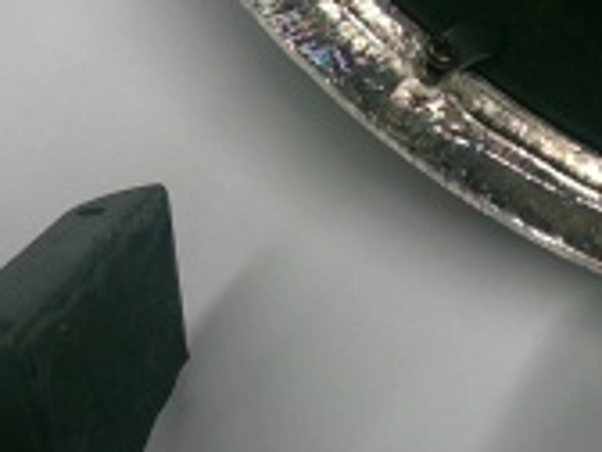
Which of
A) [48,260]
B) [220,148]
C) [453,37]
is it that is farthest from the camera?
[220,148]

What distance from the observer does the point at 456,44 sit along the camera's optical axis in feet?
0.32

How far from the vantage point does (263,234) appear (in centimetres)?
11.8

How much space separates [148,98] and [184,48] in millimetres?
12

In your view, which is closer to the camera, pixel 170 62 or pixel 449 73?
pixel 449 73

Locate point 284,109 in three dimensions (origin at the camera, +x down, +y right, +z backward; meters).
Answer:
(-0.019, -0.002, -0.130)

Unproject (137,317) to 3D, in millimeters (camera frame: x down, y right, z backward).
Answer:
(10, -16, -83)

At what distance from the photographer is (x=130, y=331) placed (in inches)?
3.20

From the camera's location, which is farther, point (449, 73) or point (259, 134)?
point (259, 134)

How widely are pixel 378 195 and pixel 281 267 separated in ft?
0.07

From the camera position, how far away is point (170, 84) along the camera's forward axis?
131 mm

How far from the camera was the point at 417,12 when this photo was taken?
102 mm

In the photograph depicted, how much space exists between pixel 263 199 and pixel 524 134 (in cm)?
4.2

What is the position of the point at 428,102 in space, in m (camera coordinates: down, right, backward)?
(-0.015, 0.016, -0.097)

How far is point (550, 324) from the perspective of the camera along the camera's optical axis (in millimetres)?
113

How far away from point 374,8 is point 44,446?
0.07 meters

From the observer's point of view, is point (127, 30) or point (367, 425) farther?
point (127, 30)

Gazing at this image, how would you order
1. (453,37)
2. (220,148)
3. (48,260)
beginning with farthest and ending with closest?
(220,148) > (453,37) > (48,260)

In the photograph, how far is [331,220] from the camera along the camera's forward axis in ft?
0.39

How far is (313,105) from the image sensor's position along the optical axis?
0.429 feet

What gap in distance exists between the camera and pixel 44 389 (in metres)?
0.07

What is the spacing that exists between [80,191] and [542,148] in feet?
0.22

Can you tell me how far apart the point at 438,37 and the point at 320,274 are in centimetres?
3.8
